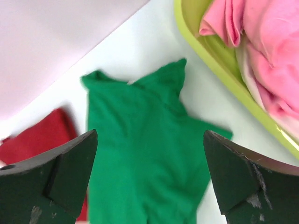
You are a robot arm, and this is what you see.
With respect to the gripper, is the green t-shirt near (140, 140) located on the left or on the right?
Should be left.
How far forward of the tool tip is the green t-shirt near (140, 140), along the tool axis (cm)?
Approximately 7 cm.
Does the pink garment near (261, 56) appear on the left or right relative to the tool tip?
I'm going with right.
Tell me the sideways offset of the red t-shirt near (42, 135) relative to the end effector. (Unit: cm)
Close to 22 cm left.
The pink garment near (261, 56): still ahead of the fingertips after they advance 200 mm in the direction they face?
nope
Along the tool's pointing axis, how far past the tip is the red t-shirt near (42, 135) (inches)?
Something like 4 in.
